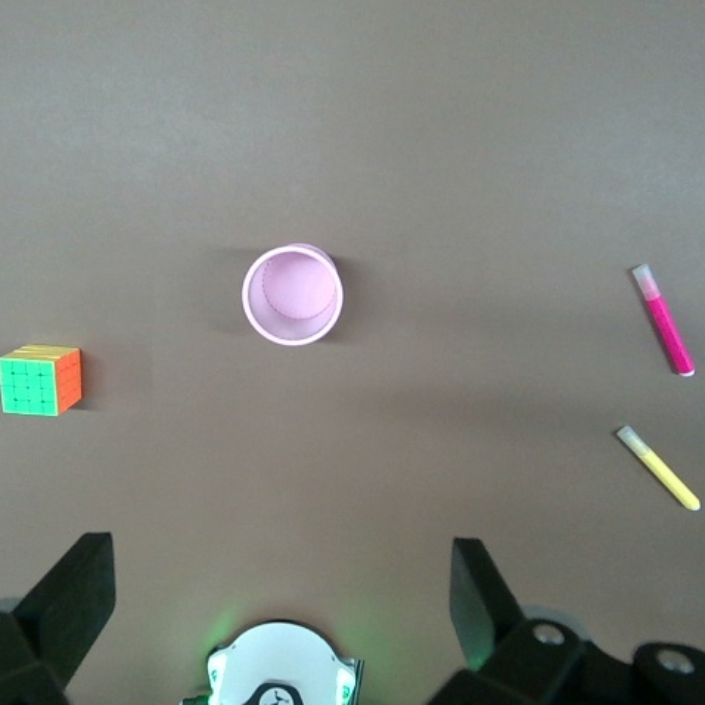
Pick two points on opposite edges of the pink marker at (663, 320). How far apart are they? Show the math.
True size ≈ 13.0 cm
Opposite edges: (639, 266), (688, 375)
Apparent size = √((688 - 639)² + (375 - 266)²) = 120 px
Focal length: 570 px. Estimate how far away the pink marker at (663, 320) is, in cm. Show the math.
Depth = focal length × true size / apparent size = 570 × 13.0 / 120 = 61.8 cm
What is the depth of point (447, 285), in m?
0.60
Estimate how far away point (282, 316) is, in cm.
60.0
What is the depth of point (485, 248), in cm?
58.7
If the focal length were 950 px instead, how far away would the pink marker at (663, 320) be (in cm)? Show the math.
Depth = focal length × true size / apparent size = 950 × 13.0 / 120 = 102.9 cm
